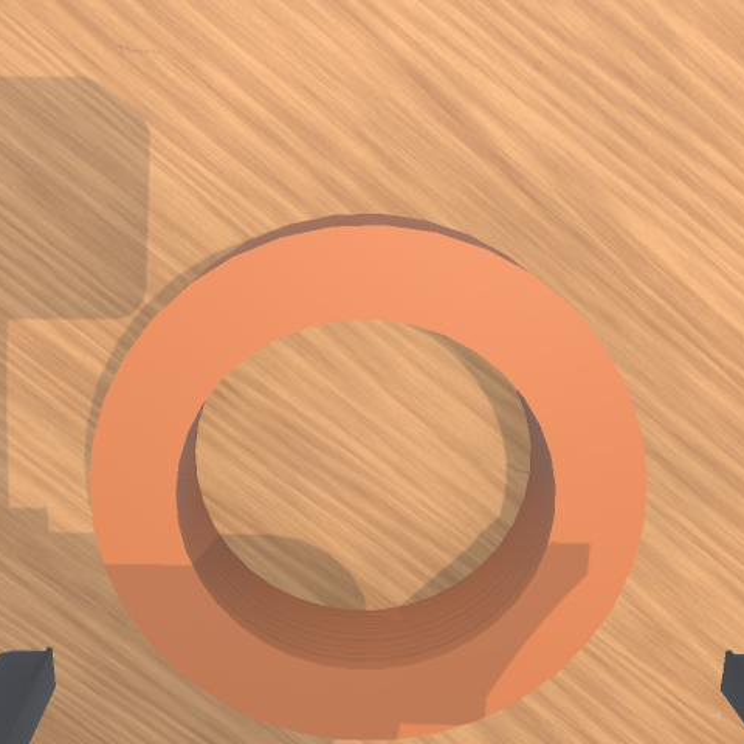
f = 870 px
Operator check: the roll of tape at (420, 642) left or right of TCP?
To bring the tool in line with the roll of tape at (420, 642), nudge it right.
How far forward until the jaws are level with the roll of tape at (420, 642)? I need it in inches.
The roll of tape at (420, 642) lies ahead of the gripper tips, along the gripper axis, by 2.4 in.
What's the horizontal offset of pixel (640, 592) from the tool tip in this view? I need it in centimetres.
The side offset from the fingertips to pixel (640, 592) works out to 6.6 cm to the right.
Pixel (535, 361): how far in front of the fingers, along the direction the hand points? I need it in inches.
Along the tool axis, pixel (535, 361) sits beyond the tool tip by 2.1 in.
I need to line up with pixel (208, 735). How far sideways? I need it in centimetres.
Lining my fingers up with pixel (208, 735) takes a sideways move of 3.7 cm to the left.
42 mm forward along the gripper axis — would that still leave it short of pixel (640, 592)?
yes
